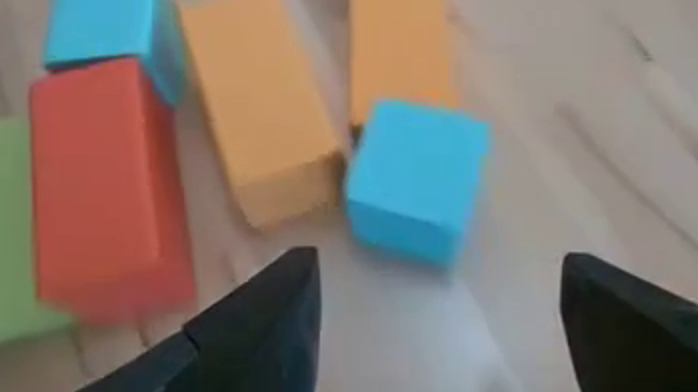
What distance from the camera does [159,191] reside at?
6.49 inches

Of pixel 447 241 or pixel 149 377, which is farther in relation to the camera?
pixel 447 241

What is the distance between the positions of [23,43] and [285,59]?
0.105m

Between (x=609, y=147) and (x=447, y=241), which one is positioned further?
(x=609, y=147)

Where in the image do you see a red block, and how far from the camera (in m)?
(107,183), 0.159 m

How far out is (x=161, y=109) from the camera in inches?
7.40

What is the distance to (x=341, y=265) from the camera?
0.584 feet

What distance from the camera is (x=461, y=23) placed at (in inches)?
8.07

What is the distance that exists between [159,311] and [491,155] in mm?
101

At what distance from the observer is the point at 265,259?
7.13 inches

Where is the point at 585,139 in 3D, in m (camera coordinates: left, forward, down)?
(-0.069, 0.185, -0.017)

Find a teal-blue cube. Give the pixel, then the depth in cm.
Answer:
(417, 179), 15.1 cm

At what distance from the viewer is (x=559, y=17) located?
202 millimetres

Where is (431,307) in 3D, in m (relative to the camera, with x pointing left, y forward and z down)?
(-0.022, 0.171, 0.029)

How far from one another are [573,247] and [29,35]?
187 millimetres

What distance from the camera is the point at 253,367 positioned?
7.1cm

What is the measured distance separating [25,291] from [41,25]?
3.96 inches

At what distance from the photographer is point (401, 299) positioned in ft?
0.566

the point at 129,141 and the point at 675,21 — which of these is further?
the point at 675,21
